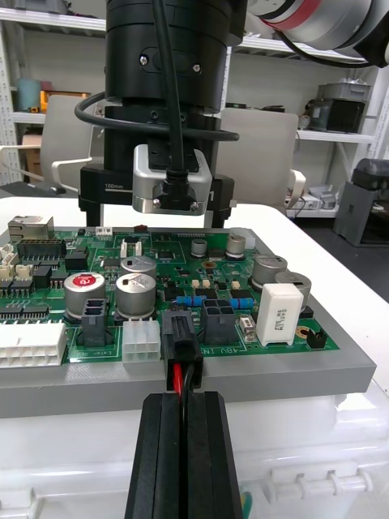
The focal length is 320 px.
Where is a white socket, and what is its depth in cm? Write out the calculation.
Position in the image: (143, 340)
Opposite edges: (141, 319), (141, 362)
Apparent span = 362 - 319 = 43 px
Actual span: about 1.7 cm
Depth = focal length * actual span / apparent span = 320 * 1.7 / 43 = 12.7 cm
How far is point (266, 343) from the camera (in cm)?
13.0
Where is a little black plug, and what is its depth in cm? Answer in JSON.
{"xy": [180, 340], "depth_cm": 11.5}
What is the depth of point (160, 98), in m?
0.20
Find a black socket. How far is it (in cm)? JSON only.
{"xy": [217, 312], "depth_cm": 13.1}
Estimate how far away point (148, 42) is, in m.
0.19
